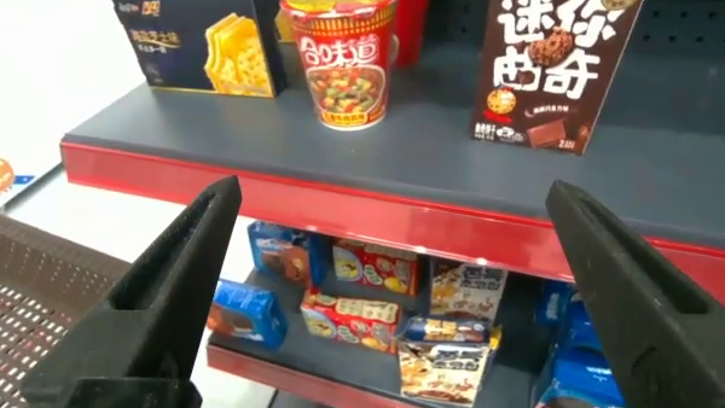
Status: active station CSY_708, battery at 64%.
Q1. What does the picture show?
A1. It shows two dark gripper fingers in front of grey shelves with red edges, holding colourful boxes, bags and a tub of packaged food, with a brown perforated surface at the left.

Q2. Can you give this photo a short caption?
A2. A gripper reaches toward store shelves stocked with packaged snacks.

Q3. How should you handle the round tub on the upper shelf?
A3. I should grip it gently around its sides and keep it upright so that it doesn't get crushed or tip over.

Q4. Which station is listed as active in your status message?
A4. The active station is CSY_708.

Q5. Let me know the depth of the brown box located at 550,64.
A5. Depth: 275 millimeters.

